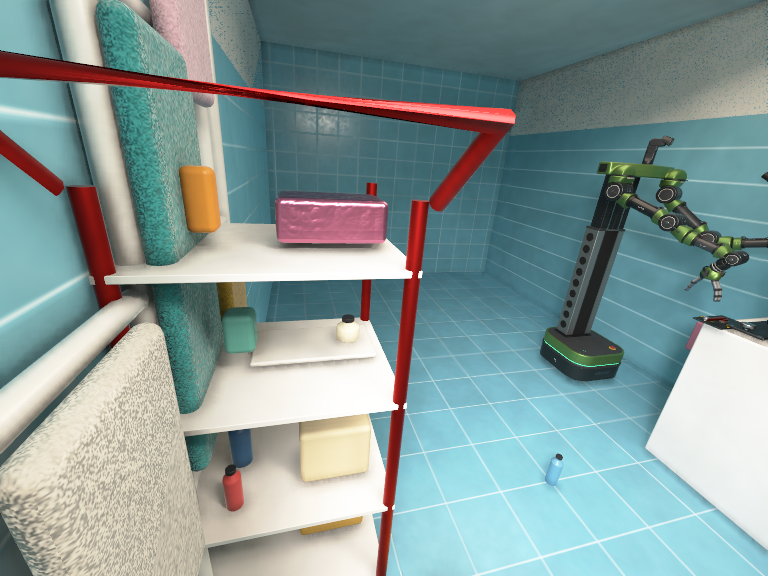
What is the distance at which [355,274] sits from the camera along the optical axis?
2.027 feet

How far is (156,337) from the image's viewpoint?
0.509 metres

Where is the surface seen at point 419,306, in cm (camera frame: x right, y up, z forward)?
(40.5, -21.1, 372.0)

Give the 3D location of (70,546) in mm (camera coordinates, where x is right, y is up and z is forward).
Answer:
(-304, -251, 316)

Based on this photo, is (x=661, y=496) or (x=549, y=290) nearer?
(x=661, y=496)

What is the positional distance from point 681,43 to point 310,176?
3.549 m

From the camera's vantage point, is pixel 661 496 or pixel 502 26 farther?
pixel 502 26

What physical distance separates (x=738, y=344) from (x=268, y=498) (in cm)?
211.5

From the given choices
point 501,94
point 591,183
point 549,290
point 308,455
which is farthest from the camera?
point 501,94

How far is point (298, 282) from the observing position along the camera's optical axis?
416.1 centimetres

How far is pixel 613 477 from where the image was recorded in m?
1.773

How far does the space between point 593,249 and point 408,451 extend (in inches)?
77.57

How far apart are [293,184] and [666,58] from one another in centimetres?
367.1

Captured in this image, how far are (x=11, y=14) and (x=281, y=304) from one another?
324.4 cm

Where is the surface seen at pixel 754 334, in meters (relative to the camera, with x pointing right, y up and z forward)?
(1.725, -0.216, 1.518)

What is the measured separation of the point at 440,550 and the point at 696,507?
136.1 cm

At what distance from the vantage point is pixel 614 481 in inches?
68.89

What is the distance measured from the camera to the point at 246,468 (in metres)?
0.971

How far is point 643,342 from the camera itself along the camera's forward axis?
9.155 ft

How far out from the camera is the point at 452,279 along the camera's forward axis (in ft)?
15.377

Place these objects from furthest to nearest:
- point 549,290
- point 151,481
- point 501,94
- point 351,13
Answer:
1. point 501,94
2. point 549,290
3. point 351,13
4. point 151,481

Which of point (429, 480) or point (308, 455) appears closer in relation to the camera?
point (308, 455)

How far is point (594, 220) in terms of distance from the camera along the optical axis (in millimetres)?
2440
